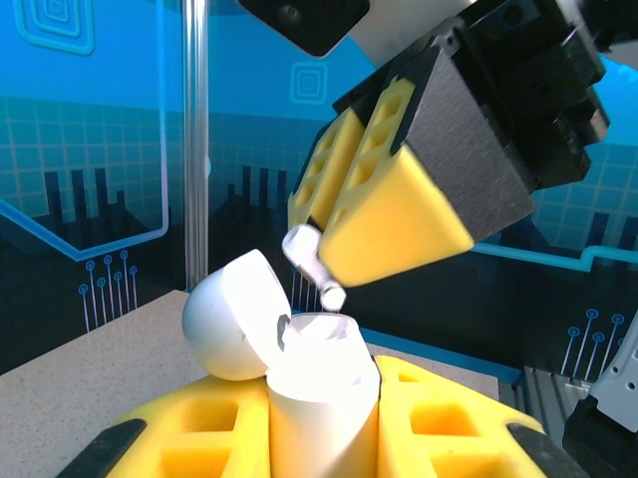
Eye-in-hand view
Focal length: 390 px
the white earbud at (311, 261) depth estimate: 114 mm.
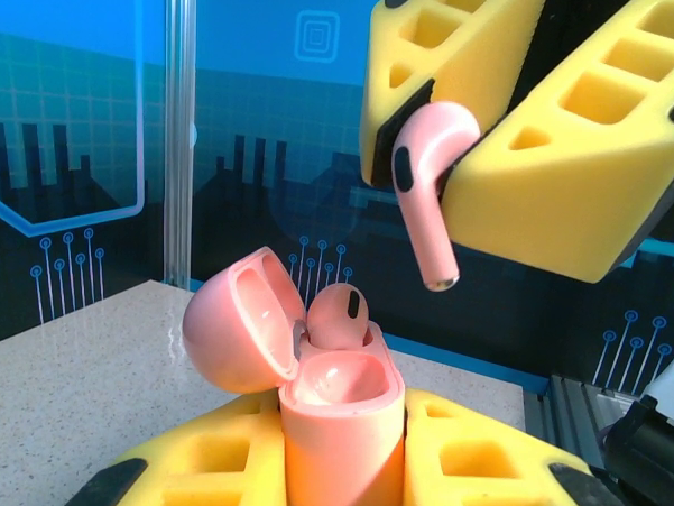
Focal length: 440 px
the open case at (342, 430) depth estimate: 65 mm.
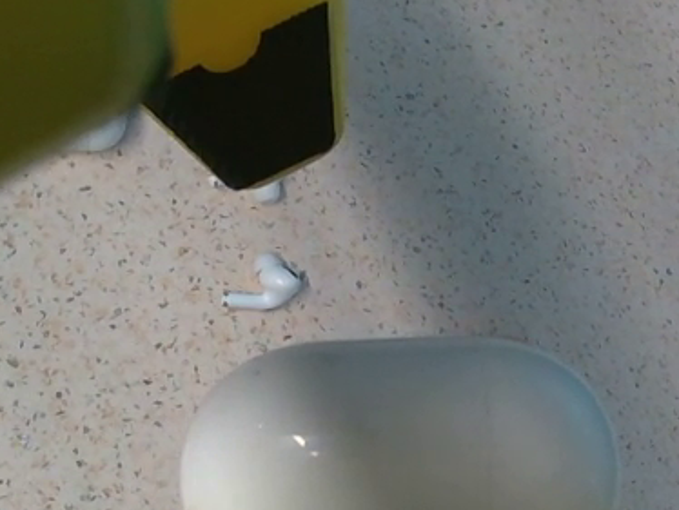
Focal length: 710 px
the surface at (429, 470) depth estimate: 60 mm.
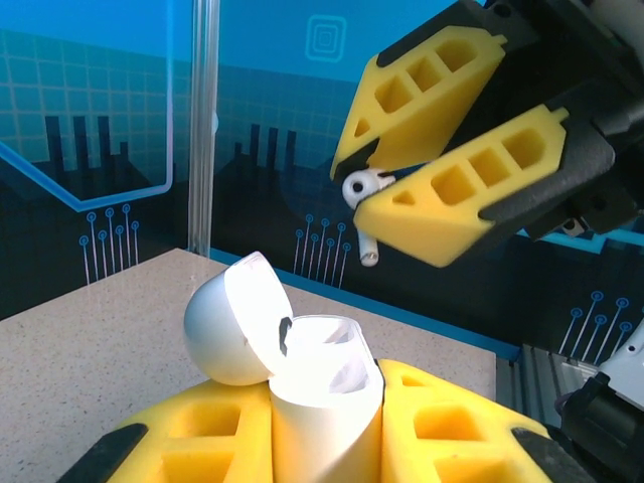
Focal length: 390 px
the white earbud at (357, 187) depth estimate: 127 mm.
